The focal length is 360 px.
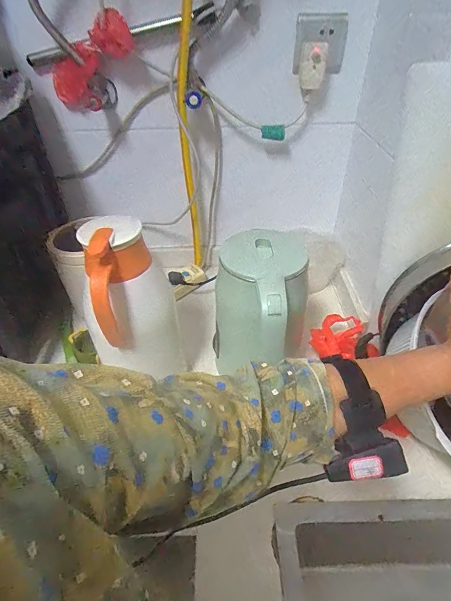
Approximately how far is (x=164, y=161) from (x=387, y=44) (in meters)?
0.49

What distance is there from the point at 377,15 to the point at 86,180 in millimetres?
644

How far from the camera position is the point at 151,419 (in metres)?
0.21

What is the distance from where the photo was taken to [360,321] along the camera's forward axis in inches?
26.50

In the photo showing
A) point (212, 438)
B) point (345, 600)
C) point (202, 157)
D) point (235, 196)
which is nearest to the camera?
point (212, 438)

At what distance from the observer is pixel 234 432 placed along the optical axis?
10.14 inches

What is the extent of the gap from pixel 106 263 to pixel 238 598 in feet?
1.39

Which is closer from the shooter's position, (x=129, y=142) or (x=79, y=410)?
(x=79, y=410)

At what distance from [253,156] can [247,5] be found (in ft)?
0.83

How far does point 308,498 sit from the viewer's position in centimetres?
50.0

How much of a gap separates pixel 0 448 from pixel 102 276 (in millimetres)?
334

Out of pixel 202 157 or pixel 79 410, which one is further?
pixel 202 157

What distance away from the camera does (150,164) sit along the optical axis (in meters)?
0.83

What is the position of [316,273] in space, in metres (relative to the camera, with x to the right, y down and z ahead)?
(0.215, -0.064, 0.845)

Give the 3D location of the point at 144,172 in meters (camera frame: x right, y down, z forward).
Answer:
(-0.192, -0.302, 0.847)

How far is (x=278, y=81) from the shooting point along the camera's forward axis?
2.169 ft

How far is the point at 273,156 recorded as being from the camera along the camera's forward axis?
29.78 inches

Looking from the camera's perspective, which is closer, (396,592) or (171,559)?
(171,559)

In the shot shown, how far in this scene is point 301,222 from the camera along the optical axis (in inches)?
33.70

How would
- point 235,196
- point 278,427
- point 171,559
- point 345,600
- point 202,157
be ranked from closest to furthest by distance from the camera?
point 278,427 → point 171,559 → point 345,600 → point 202,157 → point 235,196

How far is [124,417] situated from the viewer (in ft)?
0.64

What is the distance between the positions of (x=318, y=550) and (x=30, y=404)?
20.01 inches

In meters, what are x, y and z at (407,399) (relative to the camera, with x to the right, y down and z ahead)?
(0.157, 0.086, 0.310)
